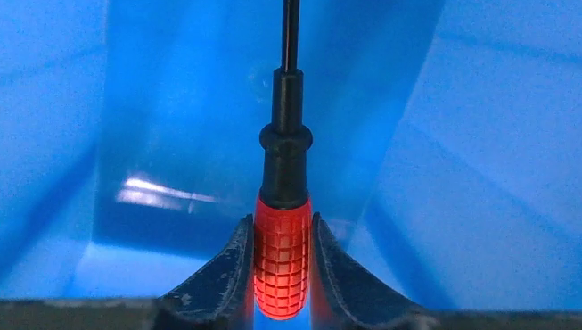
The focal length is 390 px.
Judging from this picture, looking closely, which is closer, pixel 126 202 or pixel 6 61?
pixel 6 61

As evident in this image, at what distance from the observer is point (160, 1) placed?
146 millimetres

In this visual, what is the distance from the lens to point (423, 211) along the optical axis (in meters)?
0.151

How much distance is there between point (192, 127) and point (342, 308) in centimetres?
11.9

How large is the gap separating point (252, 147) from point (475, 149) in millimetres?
90

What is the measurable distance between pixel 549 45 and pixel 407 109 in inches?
2.68

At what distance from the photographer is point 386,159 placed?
0.601ft

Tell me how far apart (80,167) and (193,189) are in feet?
0.157

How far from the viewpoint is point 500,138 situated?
0.121m

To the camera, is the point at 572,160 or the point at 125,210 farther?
the point at 125,210

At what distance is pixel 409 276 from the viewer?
6.00 inches

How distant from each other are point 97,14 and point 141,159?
0.194ft

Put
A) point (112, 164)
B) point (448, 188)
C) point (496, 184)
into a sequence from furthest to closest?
point (112, 164)
point (448, 188)
point (496, 184)

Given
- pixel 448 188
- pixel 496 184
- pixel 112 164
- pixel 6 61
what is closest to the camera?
pixel 6 61

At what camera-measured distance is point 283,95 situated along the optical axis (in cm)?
11.0

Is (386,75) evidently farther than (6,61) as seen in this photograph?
Yes

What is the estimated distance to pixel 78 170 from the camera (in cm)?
14.5

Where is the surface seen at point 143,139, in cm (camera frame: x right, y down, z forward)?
(-6.3, -1.1, 16.4)

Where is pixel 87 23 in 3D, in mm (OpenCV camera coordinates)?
(-68, -47, 129)

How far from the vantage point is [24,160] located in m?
0.102

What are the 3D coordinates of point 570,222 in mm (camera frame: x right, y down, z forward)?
(69, 14, 94)

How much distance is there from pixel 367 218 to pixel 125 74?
0.128 m

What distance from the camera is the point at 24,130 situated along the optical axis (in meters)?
0.100
